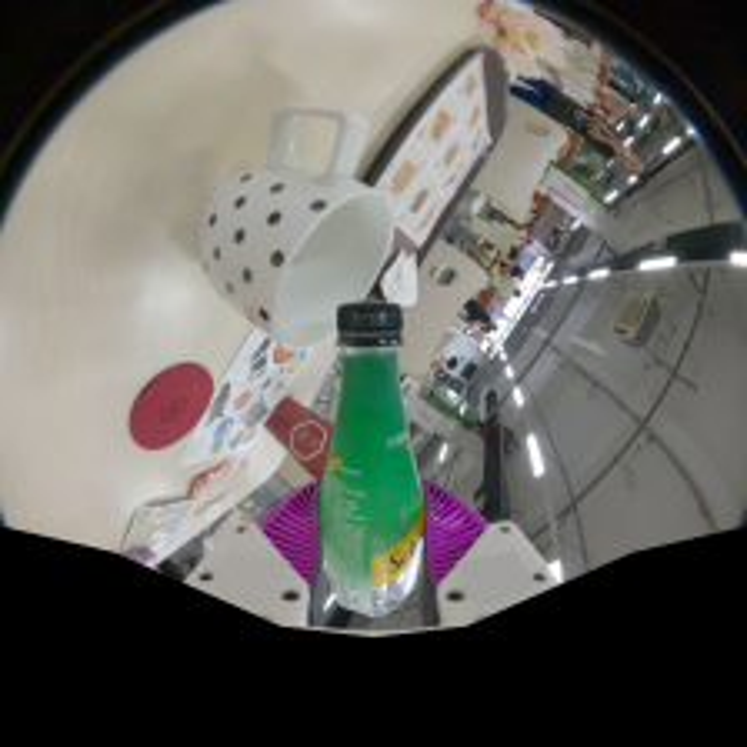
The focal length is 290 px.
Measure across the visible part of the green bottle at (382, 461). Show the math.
Real size ≈ 3.3 cm
Edge pixels: (328, 461), (415, 461)
Size in pixels = 415 - 328 = 87 px
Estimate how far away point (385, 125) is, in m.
0.195
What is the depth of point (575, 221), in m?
4.966
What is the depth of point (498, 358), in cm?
710.1
